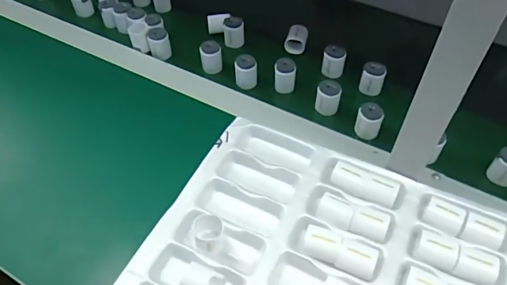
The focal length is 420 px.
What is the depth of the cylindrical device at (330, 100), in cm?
56.2
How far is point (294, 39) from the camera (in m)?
0.630
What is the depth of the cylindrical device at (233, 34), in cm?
65.6
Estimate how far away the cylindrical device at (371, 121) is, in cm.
54.0
